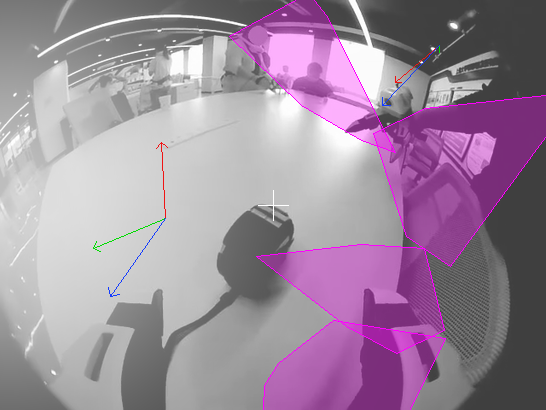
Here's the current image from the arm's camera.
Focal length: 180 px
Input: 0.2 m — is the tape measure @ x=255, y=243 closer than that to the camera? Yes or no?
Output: Yes
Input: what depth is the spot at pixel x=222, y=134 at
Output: 0.51 m
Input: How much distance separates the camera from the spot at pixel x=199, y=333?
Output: 0.15 m
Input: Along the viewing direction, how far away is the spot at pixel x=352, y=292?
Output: 0.20 m
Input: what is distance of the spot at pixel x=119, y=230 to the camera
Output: 0.22 m
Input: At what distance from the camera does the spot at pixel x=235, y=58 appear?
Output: 1.12 m
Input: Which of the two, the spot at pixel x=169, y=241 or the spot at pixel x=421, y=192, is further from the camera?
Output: The spot at pixel x=421, y=192
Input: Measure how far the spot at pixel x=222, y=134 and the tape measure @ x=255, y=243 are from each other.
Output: 0.46 m
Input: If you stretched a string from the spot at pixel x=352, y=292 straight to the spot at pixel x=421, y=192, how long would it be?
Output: 0.32 m
